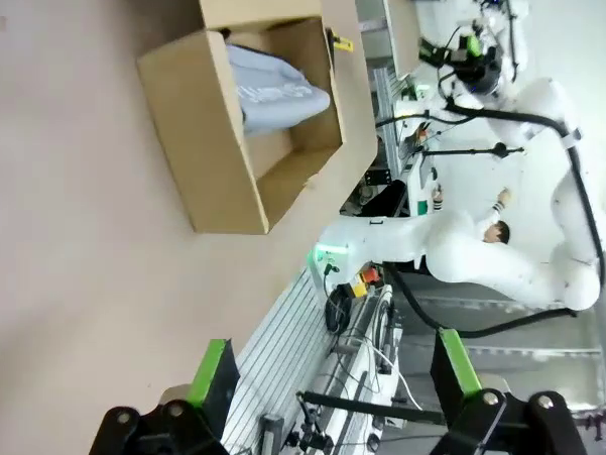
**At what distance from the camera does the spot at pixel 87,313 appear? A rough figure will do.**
25 cm.

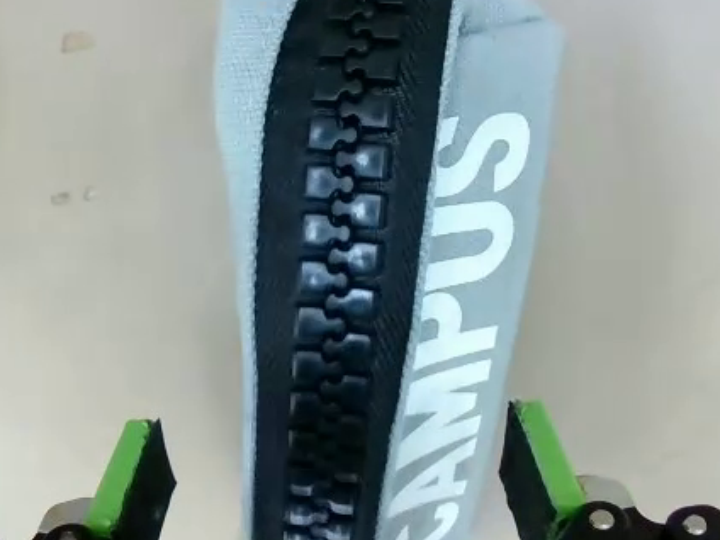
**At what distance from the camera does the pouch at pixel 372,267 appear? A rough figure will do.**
11 cm.

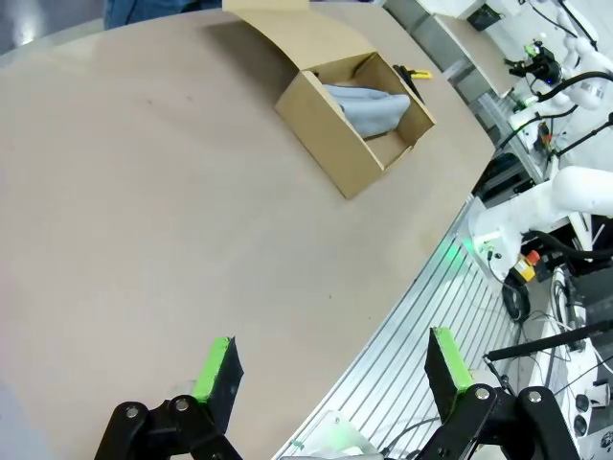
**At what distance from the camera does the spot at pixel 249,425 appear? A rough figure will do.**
33 cm.

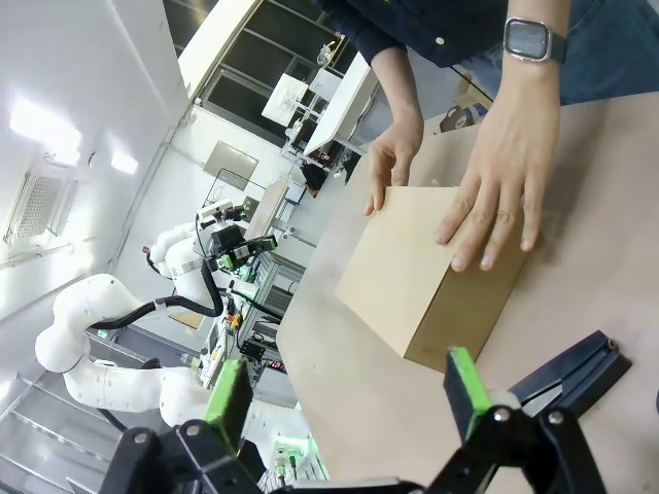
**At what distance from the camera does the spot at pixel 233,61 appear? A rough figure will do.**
554 cm.

